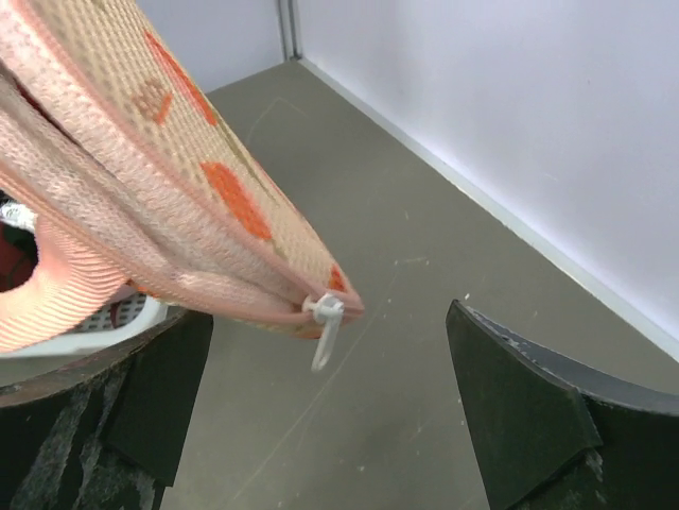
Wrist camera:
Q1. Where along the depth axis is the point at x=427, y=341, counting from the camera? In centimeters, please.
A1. 45.1 centimeters or so.

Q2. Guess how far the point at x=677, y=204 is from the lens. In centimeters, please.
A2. It's about 39.4 centimeters away.

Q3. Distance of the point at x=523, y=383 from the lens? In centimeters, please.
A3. I'd estimate 9.4 centimeters.

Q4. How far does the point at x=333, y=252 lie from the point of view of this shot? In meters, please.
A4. It's roughly 0.523 meters from the lens.

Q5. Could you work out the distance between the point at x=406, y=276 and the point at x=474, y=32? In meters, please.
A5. Approximately 0.299 meters.

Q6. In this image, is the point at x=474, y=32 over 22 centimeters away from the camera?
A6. yes

